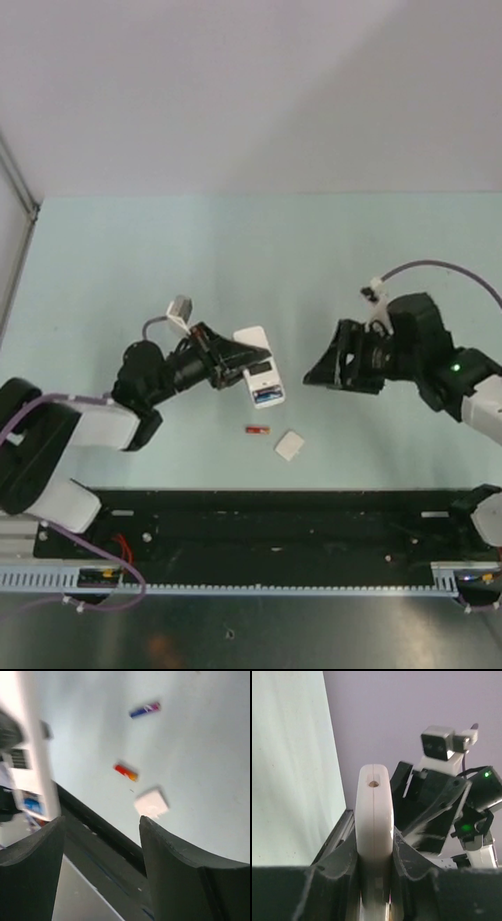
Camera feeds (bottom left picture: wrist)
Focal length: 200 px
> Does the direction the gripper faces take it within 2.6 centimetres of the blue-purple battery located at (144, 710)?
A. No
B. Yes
A.
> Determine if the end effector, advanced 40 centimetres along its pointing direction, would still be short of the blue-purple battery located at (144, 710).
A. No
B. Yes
A.
